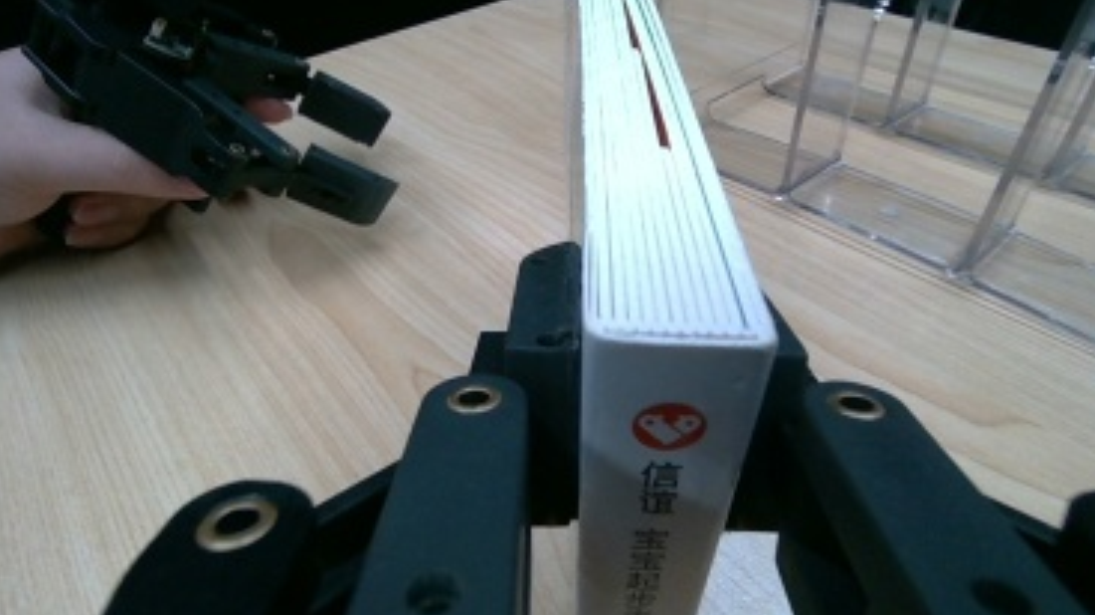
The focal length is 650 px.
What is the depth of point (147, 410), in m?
0.22
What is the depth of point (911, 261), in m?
0.26
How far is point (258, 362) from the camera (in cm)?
23.3
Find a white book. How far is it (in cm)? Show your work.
Position in the image: (666, 267)
Opposite edges: (584, 281), (754, 278)
Apparent span = √((754 − 584)² + (281 − 278)²) = 170 px
Actual span ≈ 1.9 cm
Distance = focal length × actual span ÷ apparent span = 650 × 1.9 ÷ 170 = 7.3 cm
